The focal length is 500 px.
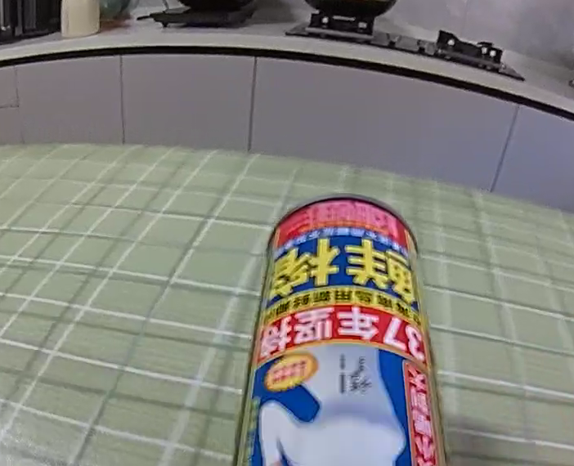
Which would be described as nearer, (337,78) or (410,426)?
(410,426)

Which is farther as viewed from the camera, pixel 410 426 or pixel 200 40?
pixel 200 40

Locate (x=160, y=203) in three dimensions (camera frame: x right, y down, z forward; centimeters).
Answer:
(-8.9, -2.3, 35.0)

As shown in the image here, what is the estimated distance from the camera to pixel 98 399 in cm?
19.8

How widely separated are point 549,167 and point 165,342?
148.6 cm

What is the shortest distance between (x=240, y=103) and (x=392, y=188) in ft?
3.87

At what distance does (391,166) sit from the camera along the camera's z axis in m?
1.52

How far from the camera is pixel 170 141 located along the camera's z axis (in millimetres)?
1595

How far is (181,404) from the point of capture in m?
0.20

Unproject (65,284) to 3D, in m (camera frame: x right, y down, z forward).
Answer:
(-0.127, 0.023, 0.268)

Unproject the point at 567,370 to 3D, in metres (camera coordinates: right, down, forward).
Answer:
(0.150, 0.067, 0.230)

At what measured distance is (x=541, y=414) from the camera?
0.20 m

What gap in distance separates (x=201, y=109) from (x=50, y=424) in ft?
4.68

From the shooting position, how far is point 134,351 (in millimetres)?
225

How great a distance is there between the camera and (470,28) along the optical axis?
5.699 ft

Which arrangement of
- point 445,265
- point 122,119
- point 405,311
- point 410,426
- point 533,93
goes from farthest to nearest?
point 122,119 → point 533,93 → point 445,265 → point 405,311 → point 410,426

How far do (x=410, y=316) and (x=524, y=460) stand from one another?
119 mm

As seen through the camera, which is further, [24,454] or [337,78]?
[337,78]

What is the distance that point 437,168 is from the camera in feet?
4.91

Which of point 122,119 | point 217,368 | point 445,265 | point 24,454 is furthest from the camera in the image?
point 122,119

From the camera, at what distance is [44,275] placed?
0.27 m

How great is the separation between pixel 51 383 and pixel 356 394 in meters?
0.17

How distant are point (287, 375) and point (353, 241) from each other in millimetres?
48
